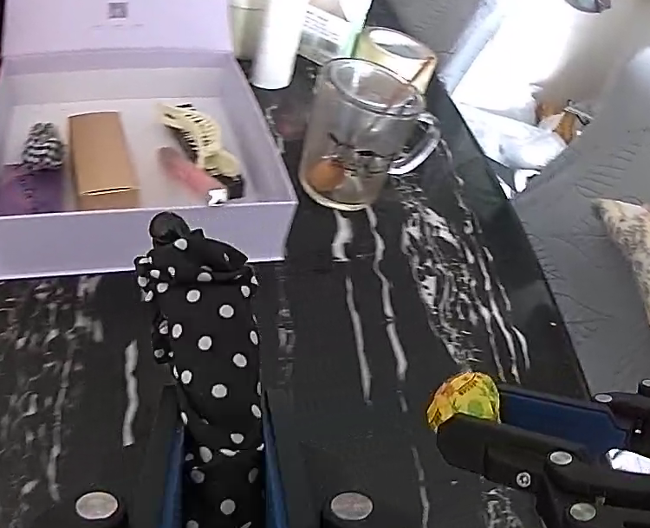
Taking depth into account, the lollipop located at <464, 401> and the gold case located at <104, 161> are 31 cm apart.
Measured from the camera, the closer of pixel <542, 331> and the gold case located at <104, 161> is the gold case located at <104, 161>.
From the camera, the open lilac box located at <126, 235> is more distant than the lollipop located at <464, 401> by 16 cm.
